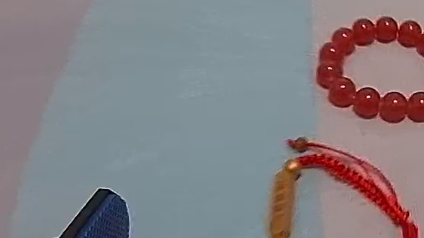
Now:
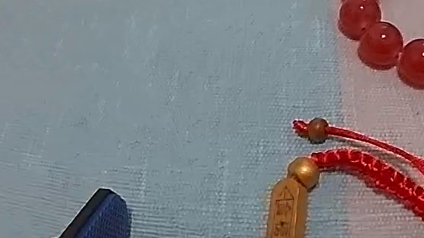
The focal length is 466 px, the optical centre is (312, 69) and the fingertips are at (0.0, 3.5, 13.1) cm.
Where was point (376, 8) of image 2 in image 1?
[339, 68]
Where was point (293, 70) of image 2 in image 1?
[287, 108]
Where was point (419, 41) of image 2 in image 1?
[365, 89]
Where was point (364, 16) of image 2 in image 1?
[331, 73]
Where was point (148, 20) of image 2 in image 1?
[191, 77]
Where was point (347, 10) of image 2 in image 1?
[320, 69]
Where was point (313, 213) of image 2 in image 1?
[298, 192]
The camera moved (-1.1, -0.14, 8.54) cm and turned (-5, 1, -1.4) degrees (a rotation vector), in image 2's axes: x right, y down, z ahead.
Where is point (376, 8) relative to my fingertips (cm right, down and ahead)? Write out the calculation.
Same point in image 1: (339, 68)
Lens distortion: small
Corrected for the turn = (339, 68) rotated by (5, -1, 1.4) degrees = (331, 28)
Parallax in x = 331 - 376 = -45 px
Pixels from centre = 331 - 312 = 19 px
Depth = (focal length * move right - pixels from centre * move ahead) / parallax = (466 * (-1.1) - 19 * 8.54) / (-45) = (-512.6 - 162.26) / (-45) = -674.86 / (-45) = 15.0 cm
Right of the camera = (x - centre x) * depth / focal length = (376 - 312) * 15.0 / 466 = 2.1 cm
Down from the camera = (y - centre y) * depth / focal length = (8 - 69) * 15.0 / 466 = -2.0 cm
From the fingertips = (right, down, depth) - fingertips = (2.1, -2.0, 15.0) - (0.0, 3.5, 13.1) = (2.1, -5.5, 1.9) cm
Between the fingers? no
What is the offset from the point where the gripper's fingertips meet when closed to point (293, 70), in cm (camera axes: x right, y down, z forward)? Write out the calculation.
Same point in image 1: (287, 108)
Lens distortion: small
Corrected for the turn = (287, 108) rotated by (5, -1, 1.4) degrees = (278, 67)
Parallax in x = 278 - 293 = -15 px
Pixels from centre = 278 - 312 = -34 px
Depth = (focal length * move right - pixels from centre * move ahead) / parallax = (466 * (-1.1) - (-34) * 8.54) / (-15) = (-512.6 - (-290.36)) / (-15) = -222.24 / (-15) = 14.8 cm
Right of the camera = (x - centre x) * depth / focal length = (293 - 312) * 14.8 / 466 = -0.6 cm
Down from the camera = (y - centre y) * depth / focal length = (70 - 69) * 14.8 / 466 = 0.0 cm
From the fingertips = (right, down, depth) - fingertips = (-0.6, 0.0, 14.8) - (0.0, 3.5, 13.1) = (-0.6, -3.5, 1.7) cm
Between the fingers? no
